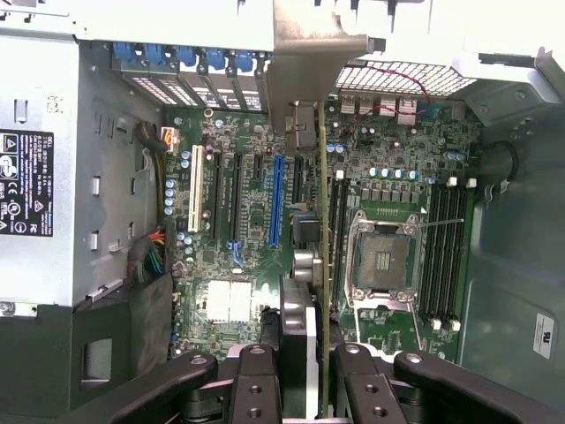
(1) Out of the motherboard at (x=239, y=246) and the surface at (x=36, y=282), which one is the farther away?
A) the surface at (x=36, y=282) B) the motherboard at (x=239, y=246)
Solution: B
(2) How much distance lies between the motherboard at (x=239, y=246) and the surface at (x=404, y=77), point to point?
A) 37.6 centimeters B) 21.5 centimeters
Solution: B
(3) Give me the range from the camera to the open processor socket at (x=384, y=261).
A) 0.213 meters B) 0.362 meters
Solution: B
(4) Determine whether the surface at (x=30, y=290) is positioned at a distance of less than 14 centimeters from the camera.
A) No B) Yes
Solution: A
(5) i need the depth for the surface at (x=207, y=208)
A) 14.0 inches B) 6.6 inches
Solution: A
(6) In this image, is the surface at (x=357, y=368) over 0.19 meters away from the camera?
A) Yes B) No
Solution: B
